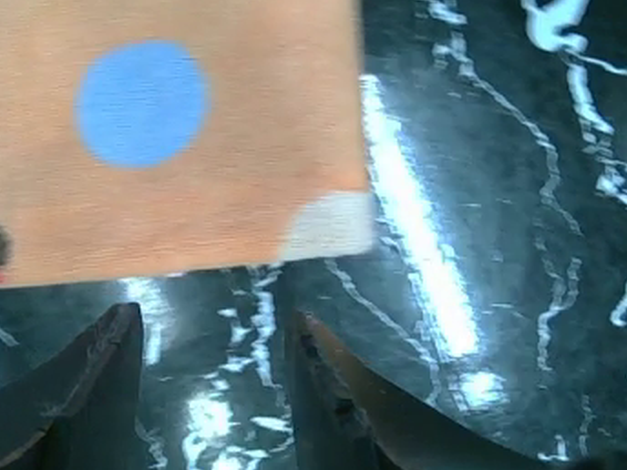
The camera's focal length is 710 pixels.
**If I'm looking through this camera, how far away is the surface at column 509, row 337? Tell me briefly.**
From the viewpoint of this photo, the surface at column 509, row 337 is 27.3 cm away.

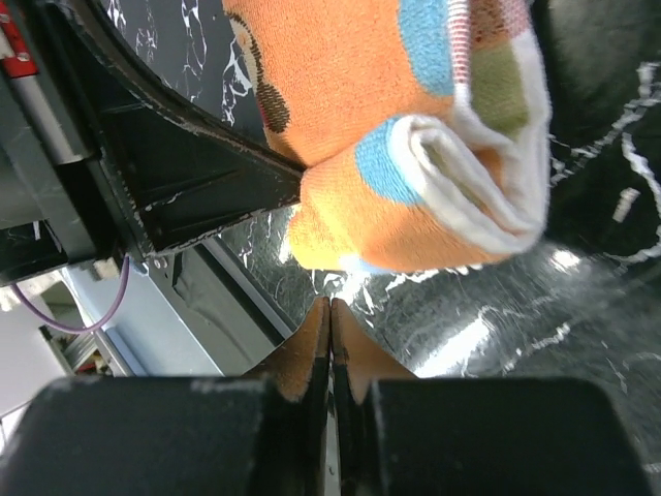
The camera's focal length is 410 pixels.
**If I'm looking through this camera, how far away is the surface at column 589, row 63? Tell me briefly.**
From the viewpoint of this photo, the surface at column 589, row 63 is 12.0 cm away.

